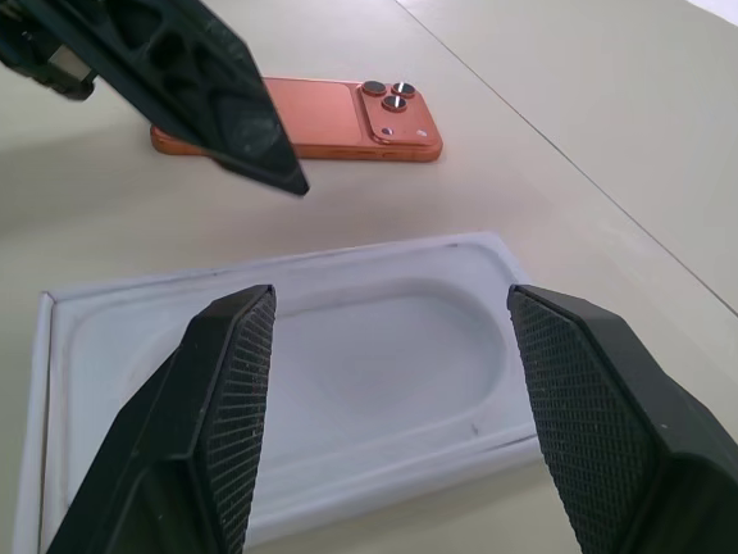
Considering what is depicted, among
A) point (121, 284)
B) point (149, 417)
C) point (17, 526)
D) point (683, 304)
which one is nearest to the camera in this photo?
point (149, 417)

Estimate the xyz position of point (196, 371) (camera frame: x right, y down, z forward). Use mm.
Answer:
(-23, 13, 67)

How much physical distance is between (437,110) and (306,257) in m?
0.18

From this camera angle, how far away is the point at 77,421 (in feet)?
0.49

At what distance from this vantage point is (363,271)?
0.690 ft

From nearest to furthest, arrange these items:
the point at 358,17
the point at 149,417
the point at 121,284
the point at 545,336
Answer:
the point at 149,417 → the point at 545,336 → the point at 121,284 → the point at 358,17

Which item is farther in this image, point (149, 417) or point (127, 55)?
point (127, 55)

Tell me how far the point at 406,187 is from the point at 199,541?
9.03 inches

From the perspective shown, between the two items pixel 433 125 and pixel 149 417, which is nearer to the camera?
pixel 149 417

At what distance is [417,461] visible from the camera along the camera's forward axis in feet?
0.53

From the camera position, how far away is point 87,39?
10.1 cm

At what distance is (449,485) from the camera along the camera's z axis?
156mm

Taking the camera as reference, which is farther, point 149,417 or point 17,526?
point 17,526

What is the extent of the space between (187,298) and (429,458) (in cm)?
10.0

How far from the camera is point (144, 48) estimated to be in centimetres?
10.1

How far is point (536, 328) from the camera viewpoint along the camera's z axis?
0.09 m

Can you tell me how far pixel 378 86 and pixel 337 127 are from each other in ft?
0.18

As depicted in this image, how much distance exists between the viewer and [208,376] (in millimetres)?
66

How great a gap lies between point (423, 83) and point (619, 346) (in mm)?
327

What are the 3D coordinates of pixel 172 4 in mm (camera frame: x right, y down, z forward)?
(-40, -55, 99)

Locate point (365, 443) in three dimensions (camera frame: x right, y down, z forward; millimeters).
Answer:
(-1, 53, 163)

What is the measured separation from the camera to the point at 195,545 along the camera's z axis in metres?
0.06
